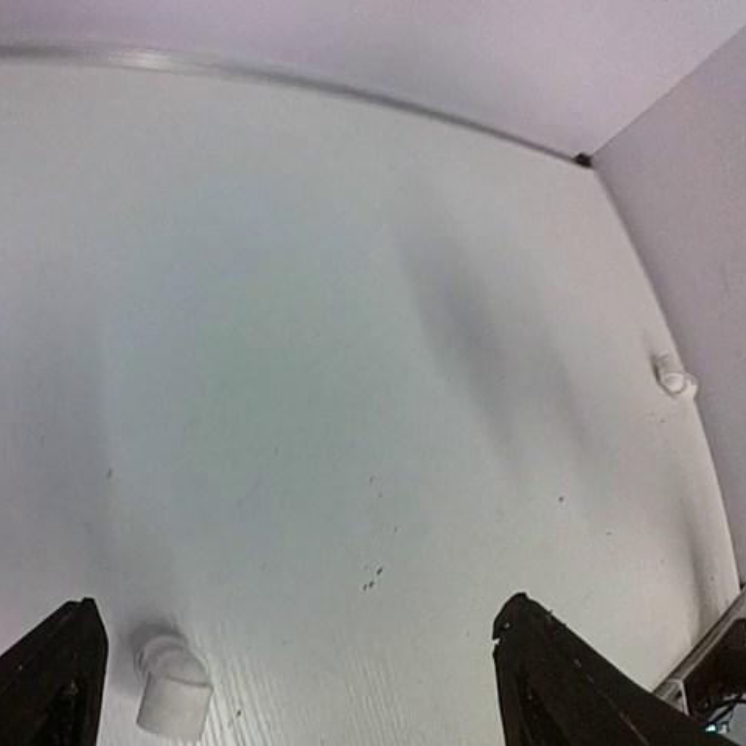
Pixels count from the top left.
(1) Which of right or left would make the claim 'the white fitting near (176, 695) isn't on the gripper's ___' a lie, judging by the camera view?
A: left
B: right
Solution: A
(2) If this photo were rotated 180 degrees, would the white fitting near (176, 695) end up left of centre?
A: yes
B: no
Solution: B
